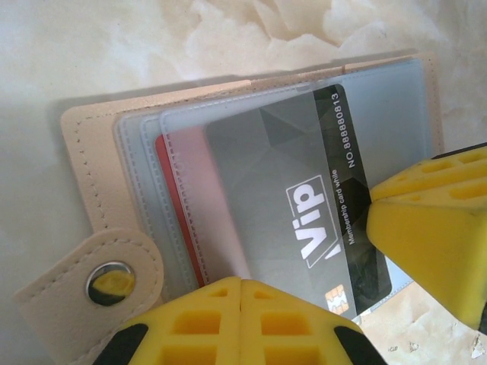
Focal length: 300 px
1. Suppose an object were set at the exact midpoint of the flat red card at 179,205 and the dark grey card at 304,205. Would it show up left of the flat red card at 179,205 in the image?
no
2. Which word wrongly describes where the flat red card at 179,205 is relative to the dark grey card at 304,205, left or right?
right
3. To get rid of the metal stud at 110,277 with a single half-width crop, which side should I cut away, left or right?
left
